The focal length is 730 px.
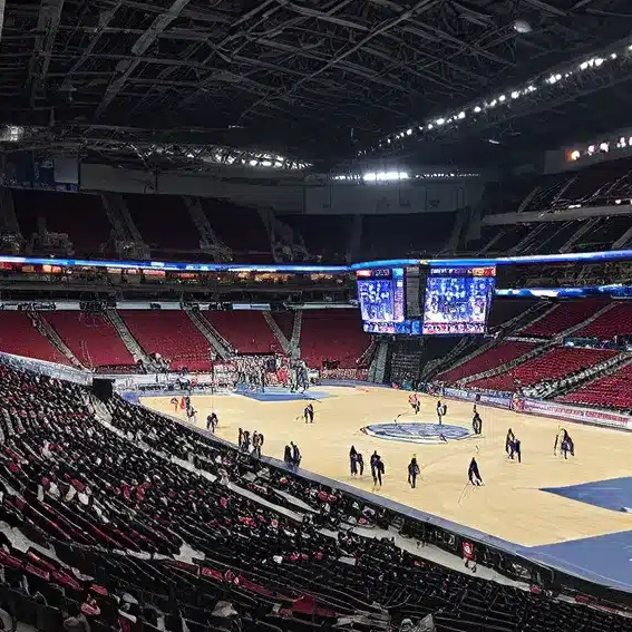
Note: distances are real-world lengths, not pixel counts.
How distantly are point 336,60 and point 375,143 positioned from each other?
21398mm

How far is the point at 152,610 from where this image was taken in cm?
916

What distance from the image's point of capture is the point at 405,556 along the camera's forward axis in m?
16.9

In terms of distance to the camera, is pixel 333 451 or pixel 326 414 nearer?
pixel 333 451

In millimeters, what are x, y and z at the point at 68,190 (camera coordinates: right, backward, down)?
(-22655, -63980, -11515)

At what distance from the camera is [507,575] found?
17463 mm

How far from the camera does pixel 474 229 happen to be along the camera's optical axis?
6810cm

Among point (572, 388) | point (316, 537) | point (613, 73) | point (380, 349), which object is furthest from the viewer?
point (380, 349)

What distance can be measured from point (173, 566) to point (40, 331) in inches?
1883

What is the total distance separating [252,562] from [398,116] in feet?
129

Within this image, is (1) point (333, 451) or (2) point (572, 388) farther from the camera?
(2) point (572, 388)

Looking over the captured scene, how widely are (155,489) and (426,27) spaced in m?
22.3

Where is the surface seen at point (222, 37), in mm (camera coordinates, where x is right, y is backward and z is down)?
(-3984, -30065, -11725)

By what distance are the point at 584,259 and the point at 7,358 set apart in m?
40.6

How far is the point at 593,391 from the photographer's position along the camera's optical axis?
43672 millimetres

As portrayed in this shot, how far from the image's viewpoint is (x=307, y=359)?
2521 inches

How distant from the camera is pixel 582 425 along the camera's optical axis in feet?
133

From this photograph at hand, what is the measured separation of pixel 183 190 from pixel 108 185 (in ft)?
25.5

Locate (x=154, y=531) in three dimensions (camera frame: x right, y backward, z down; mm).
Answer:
(-3359, -14778, 4439)

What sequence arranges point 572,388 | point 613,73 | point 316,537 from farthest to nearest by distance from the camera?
point 572,388
point 613,73
point 316,537

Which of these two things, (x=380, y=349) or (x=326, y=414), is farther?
(x=380, y=349)

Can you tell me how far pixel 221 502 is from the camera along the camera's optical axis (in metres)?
19.5

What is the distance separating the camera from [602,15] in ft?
102
